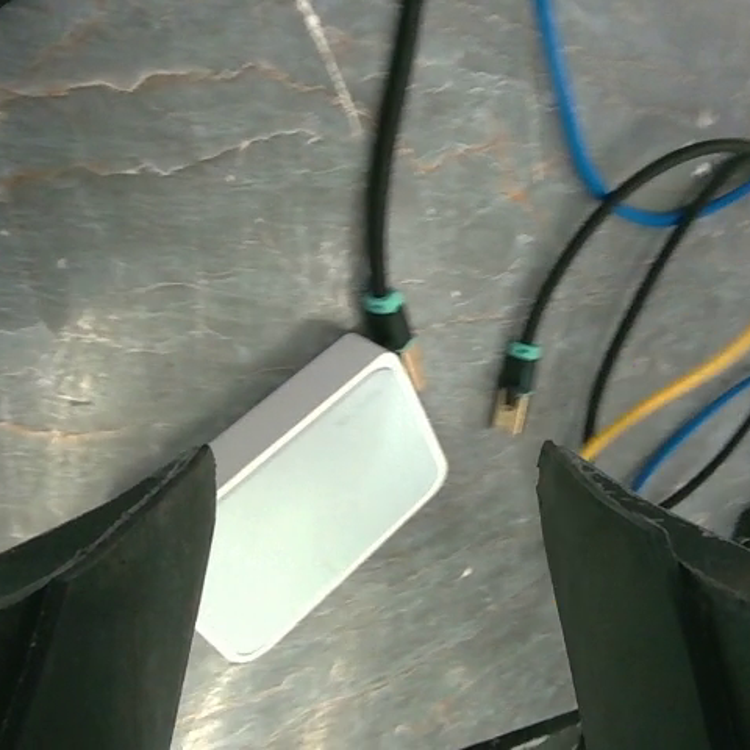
Straight-line range from the fingertips to the plug at (521, 355): 15.2 centimeters.
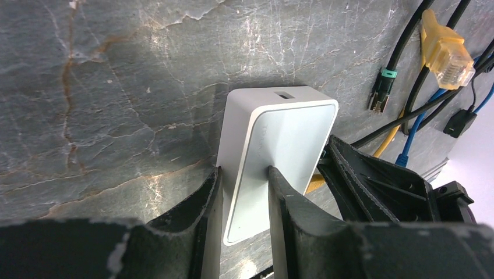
Straight-line range from the fingertips to the yellow plug at (453, 65): 10.7 centimeters.
